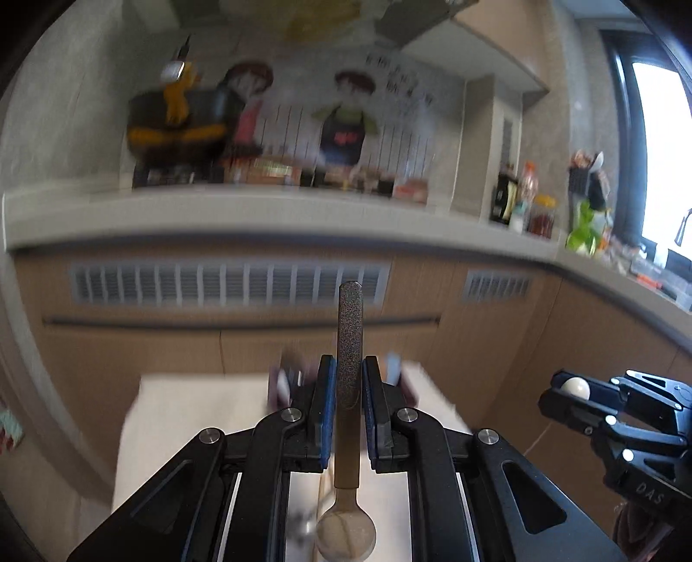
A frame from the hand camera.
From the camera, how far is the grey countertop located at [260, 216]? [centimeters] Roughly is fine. 34 centimeters or so.
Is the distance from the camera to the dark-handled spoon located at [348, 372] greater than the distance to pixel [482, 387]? no
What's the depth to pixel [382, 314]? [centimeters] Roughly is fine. Looks like 49 centimeters.
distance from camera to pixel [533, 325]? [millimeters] I'd estimate 685 millimeters.
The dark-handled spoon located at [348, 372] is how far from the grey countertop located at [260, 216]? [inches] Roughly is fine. Looks like 11 inches.
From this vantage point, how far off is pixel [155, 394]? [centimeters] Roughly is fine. Pixel [155, 394] sits about 35 centimeters away.
